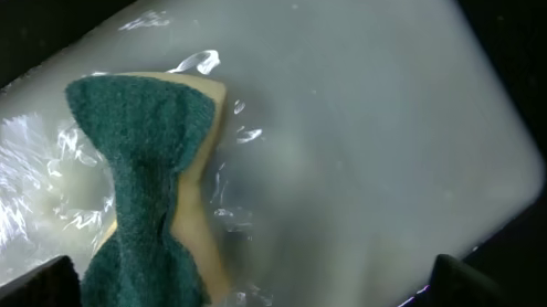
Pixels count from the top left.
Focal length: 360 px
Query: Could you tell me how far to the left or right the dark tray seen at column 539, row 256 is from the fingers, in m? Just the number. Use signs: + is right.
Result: 0.118
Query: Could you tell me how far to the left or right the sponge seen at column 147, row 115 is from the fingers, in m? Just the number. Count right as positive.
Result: -0.033
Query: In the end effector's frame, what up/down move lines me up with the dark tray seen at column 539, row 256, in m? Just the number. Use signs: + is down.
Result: 0.031
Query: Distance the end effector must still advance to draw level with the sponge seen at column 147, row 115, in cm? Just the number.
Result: 3.7
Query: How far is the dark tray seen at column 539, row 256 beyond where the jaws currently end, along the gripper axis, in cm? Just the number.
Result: 4.0
